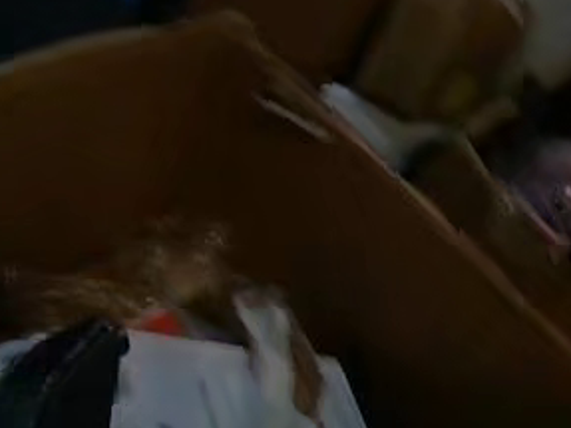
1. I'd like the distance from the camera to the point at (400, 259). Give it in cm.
About 43.9 cm.
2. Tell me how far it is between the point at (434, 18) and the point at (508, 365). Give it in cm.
roughly 74.1 cm
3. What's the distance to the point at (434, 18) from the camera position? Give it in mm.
Maybe 1076 mm.
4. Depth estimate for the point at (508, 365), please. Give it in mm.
Around 419 mm.
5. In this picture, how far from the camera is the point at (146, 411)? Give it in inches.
It's about 14.5 in away.
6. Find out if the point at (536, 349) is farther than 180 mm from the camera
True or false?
true
